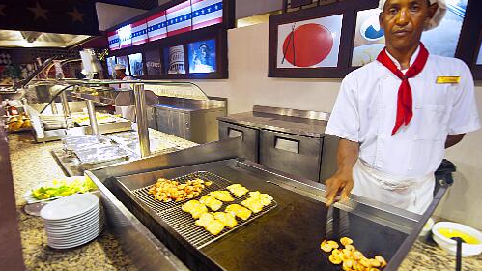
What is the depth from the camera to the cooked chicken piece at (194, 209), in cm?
146.3
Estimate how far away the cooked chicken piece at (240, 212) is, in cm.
142.8
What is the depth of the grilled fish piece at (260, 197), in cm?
156.8
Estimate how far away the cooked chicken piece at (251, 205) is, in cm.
149.8
